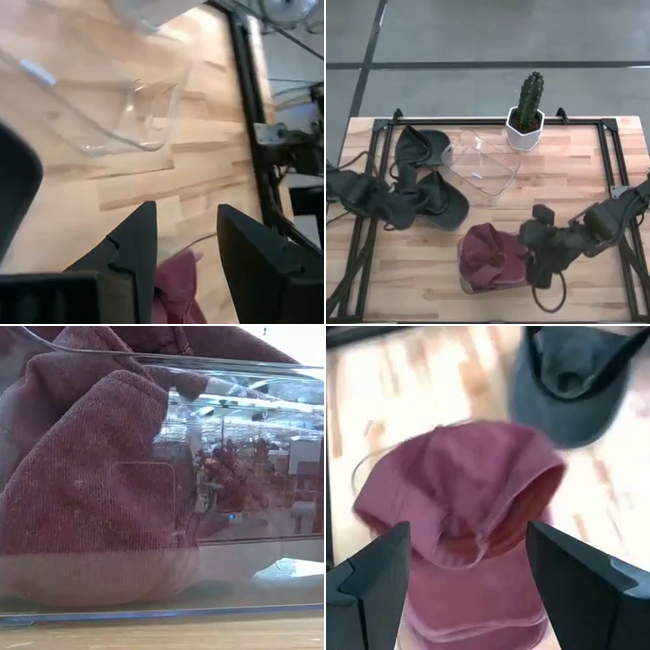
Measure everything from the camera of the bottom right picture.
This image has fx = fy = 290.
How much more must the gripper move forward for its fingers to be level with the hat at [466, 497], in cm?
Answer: Approximately 17.9 cm.
